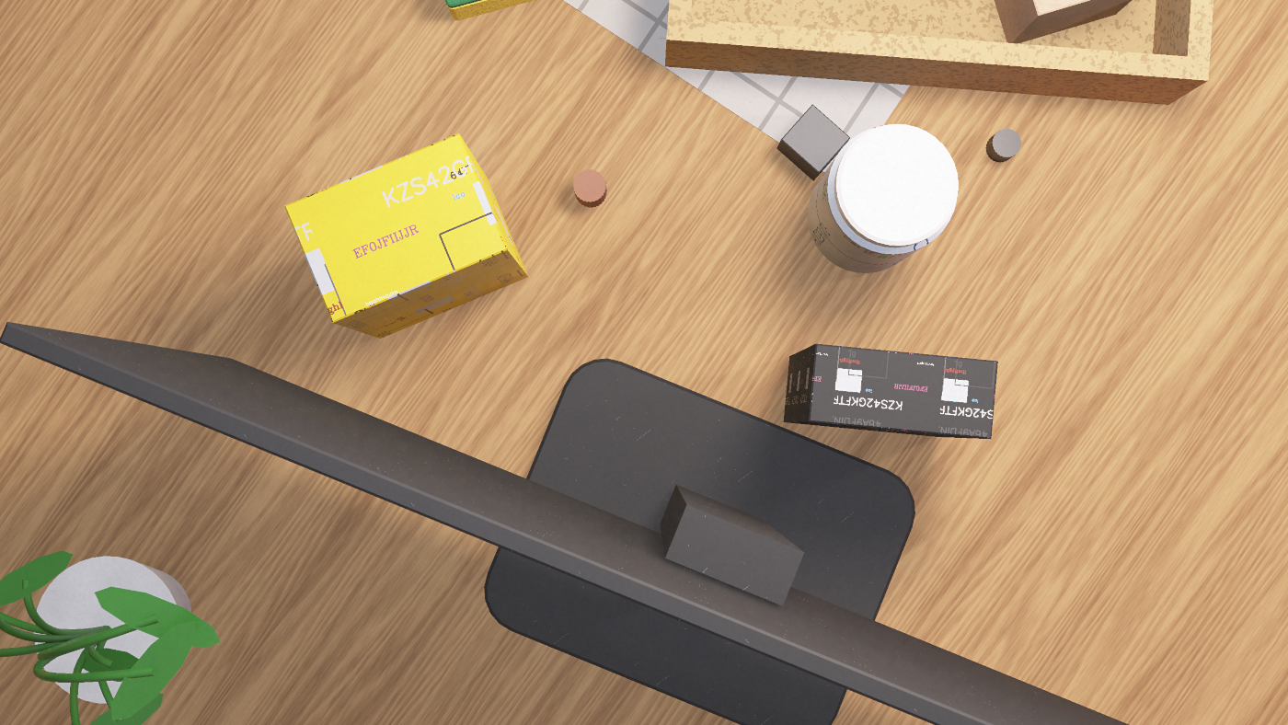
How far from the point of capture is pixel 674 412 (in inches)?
41.42

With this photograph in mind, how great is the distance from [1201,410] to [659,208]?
34.2 cm

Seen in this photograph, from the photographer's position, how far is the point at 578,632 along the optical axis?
1.048m

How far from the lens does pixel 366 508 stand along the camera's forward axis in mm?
1060

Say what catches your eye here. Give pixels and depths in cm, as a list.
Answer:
- block (812, 143): 103.2 cm
- box (407, 240): 90.0 cm

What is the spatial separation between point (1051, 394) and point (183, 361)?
515mm

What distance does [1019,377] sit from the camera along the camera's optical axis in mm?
1063

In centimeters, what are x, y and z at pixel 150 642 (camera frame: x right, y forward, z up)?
(-27.0, 98.5, -15.4)

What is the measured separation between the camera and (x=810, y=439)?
1053 millimetres

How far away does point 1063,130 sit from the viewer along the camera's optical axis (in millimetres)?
1068

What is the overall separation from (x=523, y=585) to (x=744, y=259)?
23.1 cm

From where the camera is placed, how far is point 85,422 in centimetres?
106.2

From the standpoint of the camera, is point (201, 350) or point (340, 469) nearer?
point (340, 469)

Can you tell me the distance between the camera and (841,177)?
0.922m

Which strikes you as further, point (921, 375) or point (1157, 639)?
point (1157, 639)

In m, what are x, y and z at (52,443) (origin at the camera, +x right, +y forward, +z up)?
(-0.349, 1.062, -0.048)

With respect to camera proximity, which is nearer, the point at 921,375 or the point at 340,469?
the point at 340,469

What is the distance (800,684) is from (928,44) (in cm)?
37.3
